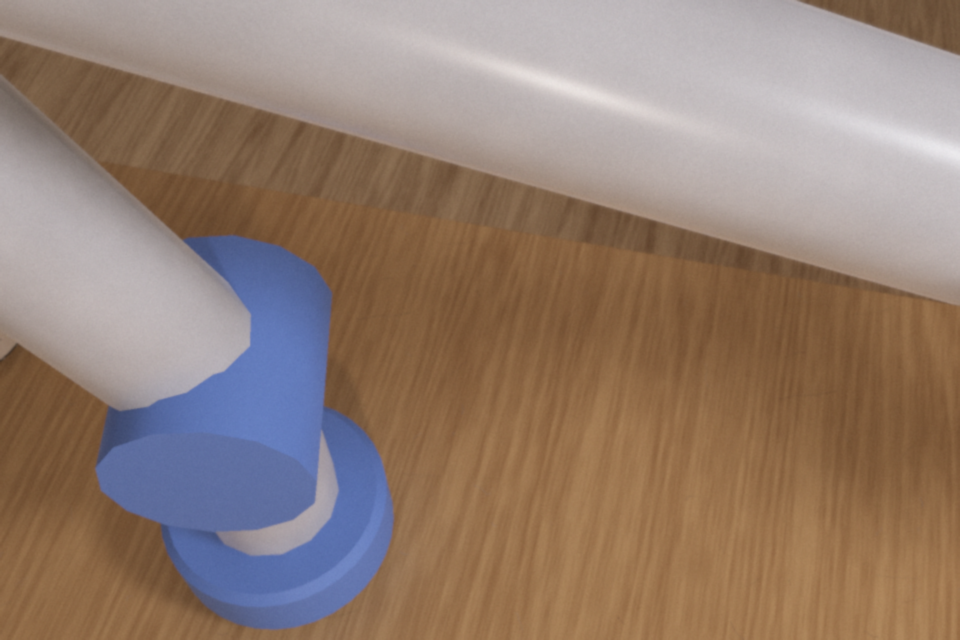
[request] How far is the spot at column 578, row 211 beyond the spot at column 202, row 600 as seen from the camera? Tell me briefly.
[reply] It's 126.2 cm farther away.
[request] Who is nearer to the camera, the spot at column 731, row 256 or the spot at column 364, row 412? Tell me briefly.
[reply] The spot at column 364, row 412 is nearer.
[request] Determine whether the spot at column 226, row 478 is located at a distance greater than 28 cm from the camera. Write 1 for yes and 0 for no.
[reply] 1
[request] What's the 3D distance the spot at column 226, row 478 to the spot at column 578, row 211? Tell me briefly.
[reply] Just about 140.2 cm.
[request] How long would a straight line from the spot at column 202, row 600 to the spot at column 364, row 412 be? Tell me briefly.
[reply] Just about 12.0 cm.
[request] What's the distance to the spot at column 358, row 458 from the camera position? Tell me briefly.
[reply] It's about 49.2 cm away.
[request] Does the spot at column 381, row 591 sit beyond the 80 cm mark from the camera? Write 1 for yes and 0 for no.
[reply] 0
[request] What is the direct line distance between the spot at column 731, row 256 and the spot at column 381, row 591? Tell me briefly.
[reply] Approximately 127.8 cm.
